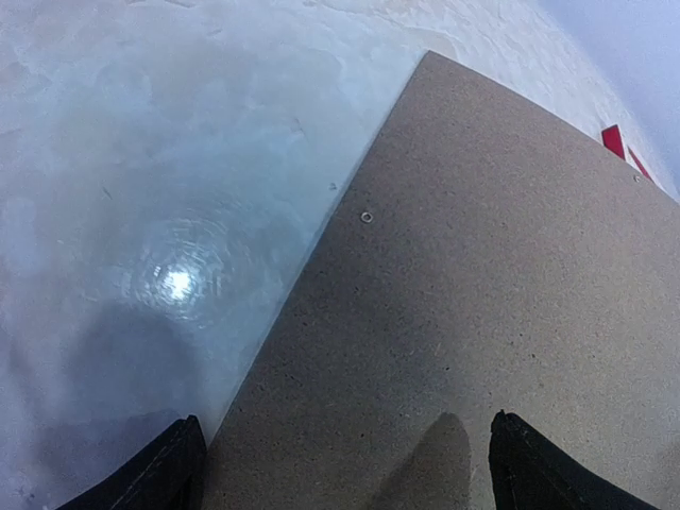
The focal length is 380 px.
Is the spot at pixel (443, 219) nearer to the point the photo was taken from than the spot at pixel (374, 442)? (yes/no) No.
